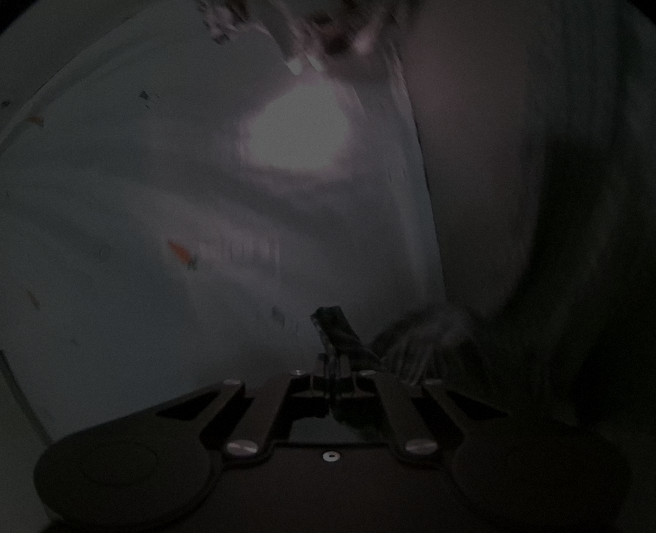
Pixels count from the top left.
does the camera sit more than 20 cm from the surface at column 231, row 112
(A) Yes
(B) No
(A)
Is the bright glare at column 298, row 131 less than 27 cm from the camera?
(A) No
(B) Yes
(A)
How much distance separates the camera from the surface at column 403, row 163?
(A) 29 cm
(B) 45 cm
(B)
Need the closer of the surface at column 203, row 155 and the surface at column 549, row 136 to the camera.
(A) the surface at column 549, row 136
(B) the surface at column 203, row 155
(A)
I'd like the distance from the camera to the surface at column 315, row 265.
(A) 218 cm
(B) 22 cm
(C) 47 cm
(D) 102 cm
(C)
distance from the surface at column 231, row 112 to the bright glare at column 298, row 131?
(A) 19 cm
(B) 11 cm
(B)
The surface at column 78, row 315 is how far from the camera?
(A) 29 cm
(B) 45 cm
(B)
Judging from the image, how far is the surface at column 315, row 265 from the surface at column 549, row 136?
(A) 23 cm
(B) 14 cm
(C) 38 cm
(C)
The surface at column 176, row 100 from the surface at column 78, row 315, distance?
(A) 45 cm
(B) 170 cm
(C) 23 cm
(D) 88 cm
(A)
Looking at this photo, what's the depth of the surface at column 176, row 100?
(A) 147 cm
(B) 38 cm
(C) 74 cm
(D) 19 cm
(B)
